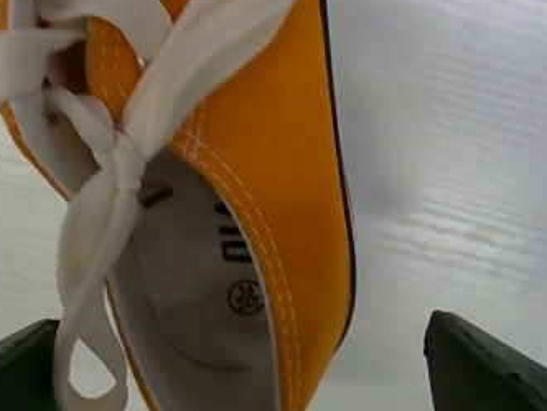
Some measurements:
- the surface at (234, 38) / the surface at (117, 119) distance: 2.7 centimetres
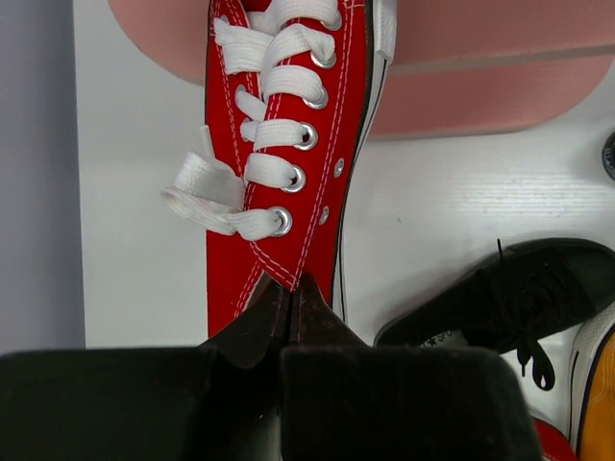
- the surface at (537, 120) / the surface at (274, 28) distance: 32.1 centimetres
